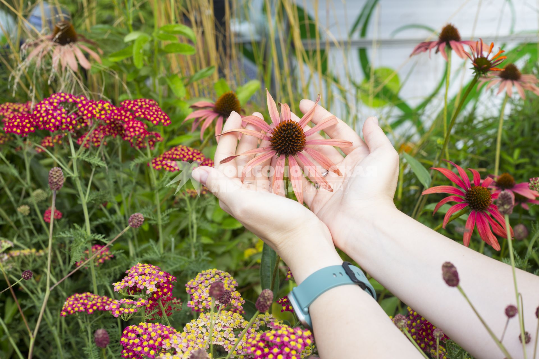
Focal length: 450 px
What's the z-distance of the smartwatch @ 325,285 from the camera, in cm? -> 35.3 cm.
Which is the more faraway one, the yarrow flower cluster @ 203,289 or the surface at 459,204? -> The surface at 459,204 is farther.
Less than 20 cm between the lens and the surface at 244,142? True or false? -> false
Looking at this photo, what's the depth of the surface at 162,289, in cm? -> Approximately 39.6 cm.
